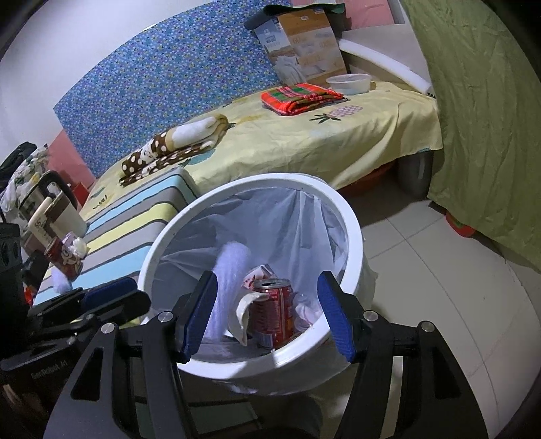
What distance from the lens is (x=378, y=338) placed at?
0.200ft

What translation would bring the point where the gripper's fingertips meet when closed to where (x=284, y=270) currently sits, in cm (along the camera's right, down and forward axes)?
(2.9, 3.4, 17.3)

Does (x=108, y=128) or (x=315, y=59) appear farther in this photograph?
(x=108, y=128)

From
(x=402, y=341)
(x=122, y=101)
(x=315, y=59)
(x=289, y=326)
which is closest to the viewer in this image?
(x=402, y=341)

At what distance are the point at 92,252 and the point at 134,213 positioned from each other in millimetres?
132

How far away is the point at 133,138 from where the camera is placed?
1.216 metres

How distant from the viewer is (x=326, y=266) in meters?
0.243

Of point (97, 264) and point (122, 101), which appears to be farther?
point (122, 101)

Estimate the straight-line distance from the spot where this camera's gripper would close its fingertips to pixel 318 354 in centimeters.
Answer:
8.2

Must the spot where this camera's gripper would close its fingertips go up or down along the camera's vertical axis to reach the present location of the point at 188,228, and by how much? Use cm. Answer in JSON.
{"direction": "up", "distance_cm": 3.0}

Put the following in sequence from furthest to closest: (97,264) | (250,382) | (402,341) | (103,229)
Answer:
(103,229)
(97,264)
(250,382)
(402,341)

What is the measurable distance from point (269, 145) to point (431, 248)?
687mm

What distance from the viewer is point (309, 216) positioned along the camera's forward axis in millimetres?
241

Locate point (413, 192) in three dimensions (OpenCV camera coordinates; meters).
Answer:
(0.661, -0.138, 0.742)

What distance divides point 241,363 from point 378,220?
0.824m

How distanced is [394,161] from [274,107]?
57.8cm

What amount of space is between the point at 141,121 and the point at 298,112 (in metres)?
1.172

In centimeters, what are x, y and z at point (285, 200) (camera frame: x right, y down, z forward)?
(2.6, -3.0, 26.2)

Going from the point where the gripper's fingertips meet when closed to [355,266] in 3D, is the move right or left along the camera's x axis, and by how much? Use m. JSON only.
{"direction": "right", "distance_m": 0.065}

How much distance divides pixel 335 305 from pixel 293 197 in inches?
7.03

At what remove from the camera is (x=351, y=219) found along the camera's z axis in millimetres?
170

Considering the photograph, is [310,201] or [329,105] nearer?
[310,201]

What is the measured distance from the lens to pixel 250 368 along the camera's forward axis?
0.108 meters

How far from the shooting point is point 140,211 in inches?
13.57

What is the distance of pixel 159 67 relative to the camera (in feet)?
3.144

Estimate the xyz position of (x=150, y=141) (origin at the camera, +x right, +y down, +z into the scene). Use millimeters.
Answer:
(-469, -338, 710)

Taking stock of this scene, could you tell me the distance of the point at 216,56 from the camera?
1.018m
